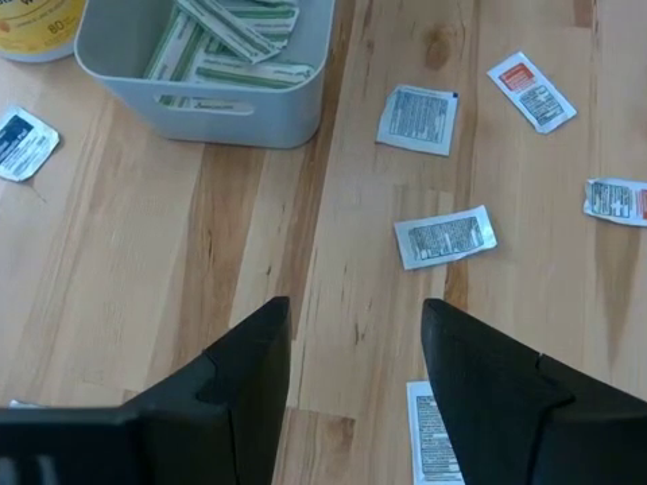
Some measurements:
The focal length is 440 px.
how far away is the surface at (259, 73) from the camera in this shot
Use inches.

Its depth is about 12.1 in.

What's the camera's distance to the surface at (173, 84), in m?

It's roughly 0.229 m from the lens.

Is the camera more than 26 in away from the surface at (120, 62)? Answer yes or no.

no

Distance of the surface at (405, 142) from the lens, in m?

0.304 m.

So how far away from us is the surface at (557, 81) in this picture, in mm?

It's 312 mm away.

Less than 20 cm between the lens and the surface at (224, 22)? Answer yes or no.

no

